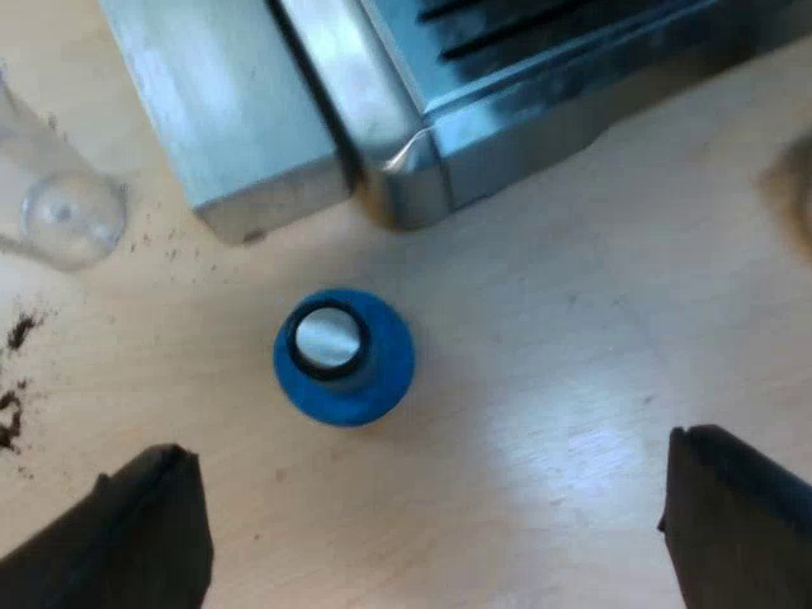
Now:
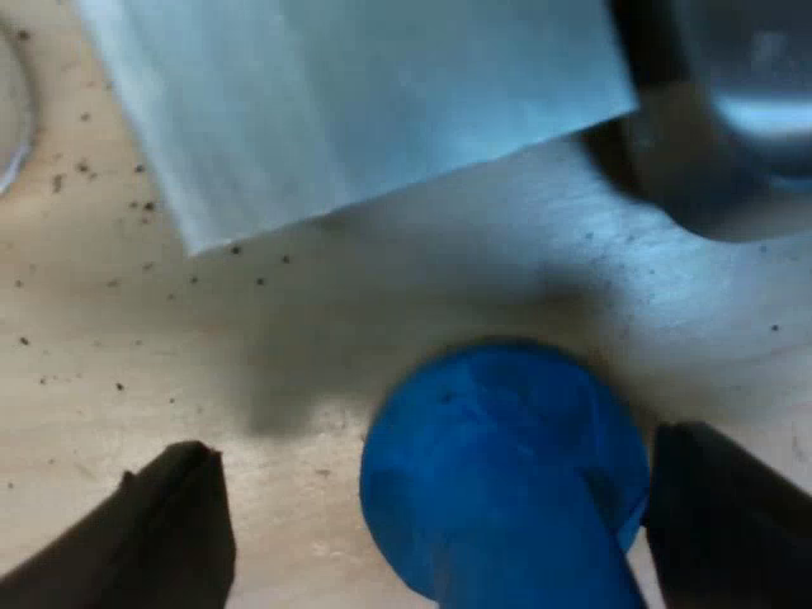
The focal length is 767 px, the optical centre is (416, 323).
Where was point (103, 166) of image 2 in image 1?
[155, 236]
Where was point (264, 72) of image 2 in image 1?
[215, 149]
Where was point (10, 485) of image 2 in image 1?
[98, 397]
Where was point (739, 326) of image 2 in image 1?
[447, 282]
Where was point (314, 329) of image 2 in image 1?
[249, 301]
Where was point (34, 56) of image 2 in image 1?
[127, 196]
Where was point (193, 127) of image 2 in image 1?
[192, 167]
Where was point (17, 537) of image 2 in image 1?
[98, 426]
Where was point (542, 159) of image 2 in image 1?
[346, 217]
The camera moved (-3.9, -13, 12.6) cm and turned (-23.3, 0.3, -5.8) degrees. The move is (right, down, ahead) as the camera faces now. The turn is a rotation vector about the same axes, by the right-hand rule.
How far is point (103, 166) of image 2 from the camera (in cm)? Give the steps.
Same point in image 1: (155, 236)
Lens distortion: small
With the camera's turn undone = (155, 236) rotated by (23.3, -0.3, 5.8) degrees = (139, -149)
Disparity in y = -149 - 166 = -315 px
Pixels from centre = -149 - 323 = -472 px
Depth = (focal length · move down - pixels from centre · move ahead) / disparity = (767 · (-13) - (-472) · 12.6) / (-315) = (-9971 - (-5947.2)) / (-315) = -4023.8 / (-315) = 12.8 cm
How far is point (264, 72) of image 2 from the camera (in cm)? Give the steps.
Same point in image 1: (215, 149)
Lens distortion: small
With the camera's turn undone = (215, 149) rotated by (23.3, -0.3, 5.8) degrees = (208, -263)
Disparity in y = -263 - 72 = -335 px
Pixels from centre = -263 - 323 = -586 px
Depth = (focal length · move down - pixels from centre · move ahead) / disparity = (767 · (-13) - (-586) · 12.6) / (-335) = (-9971 - (-7383.6)) / (-335) = -2587.4 / (-335) = 7.7 cm
